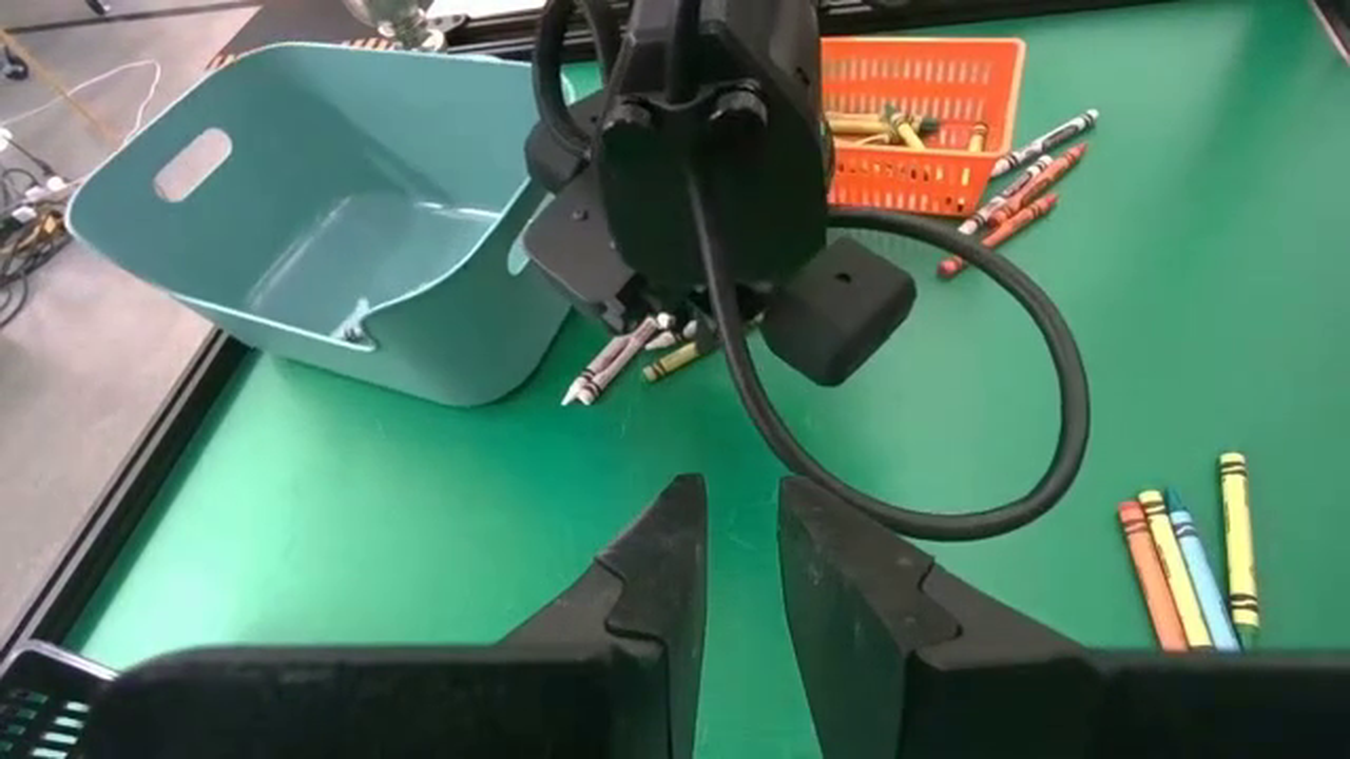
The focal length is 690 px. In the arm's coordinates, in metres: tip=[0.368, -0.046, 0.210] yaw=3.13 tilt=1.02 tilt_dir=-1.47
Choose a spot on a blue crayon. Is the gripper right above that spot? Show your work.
Blue crayon: pixel (1197, 566)
Going straight down, the gripper lands at: (799, 749)
Error right in the image ≈ 0.167 m
Error up in the image ≈ 0.059 m
Image right, in the arm's axes = (cos(yaw), sin(yaw)) = (cos(3.13), sin(3.13)) = (-1.000, 0.012)
Image up, in the arm's axes = (-sin(yaw), cos(yaw)) = (-0.012, -1.000)
Move = error right * image right + error up * image up = 0.167 * (-1.000, 0.012) + 0.059 * (-0.012, -1.000) = (-0.168, -0.057) m
New position = tip + move = (0.368, -0.046) + (-0.168, -0.057) = (0.200, -0.103) m
Distance to move = sqrt((-0.168)^2 + (-0.057)^2) = 0.177 m
Lined up (within 0.02 m)? 0.177 >= 0.02, so no
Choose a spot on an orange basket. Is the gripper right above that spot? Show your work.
Orange basket: pixel (950, 81)
Going straight down, the gripper lands at: (799, 749)
Error right in the image ≈ 0.139 m
Error up in the image ≈ 0.377 m
Image right, in the arm's axes = (cos(yaw), sin(yaw)) = (cos(3.13), sin(3.13)) = (-1.000, 0.012)
Image up, in the arm's axes = (-sin(yaw), cos(yaw)) = (-0.012, -1.000)
Move = error right * image right + error up * image up = 0.139 * (-1.000, 0.012) + 0.377 * (-0.012, -1.000) = (-0.144, -0.375) m
New position = tip + move = (0.368, -0.046) + (-0.144, -0.375) = (0.224, -0.421) m
Distance to move = sqrt((-0.144)^2 + (-0.375)^2) = 0.402 m
Lined up (within 0.02 m)? 0.402 >= 0.02, so no
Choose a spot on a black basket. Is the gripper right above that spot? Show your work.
Black basket: pixel (53, 682)
Going straight down, the gripper lands at: (799, 749)
Error right in the image ≈ -0.339 m
Error up in the image ≈ 0.031 m
Image right, in the arm's axes = (cos(yaw), sin(yaw)) = (cos(3.13), sin(3.13)) = (-1.000, 0.012)
Image up, in the arm's axes = (-sin(yaw), cos(yaw)) = (-0.012, -1.000)
Move = error right * image right + error up * image up = -0.339 * (-1.000, 0.012) + 0.031 * (-0.012, -1.000) = (0.339, -0.035) m
New position = tip + move = (0.368, -0.046) + (0.339, -0.035) = (0.707, -0.081) m
Distance to move = sqrt(0.339^2 + (-0.035)^2) = 0.341 m
Lined up (within 0.02 m)? 0.341 >= 0.02, so no
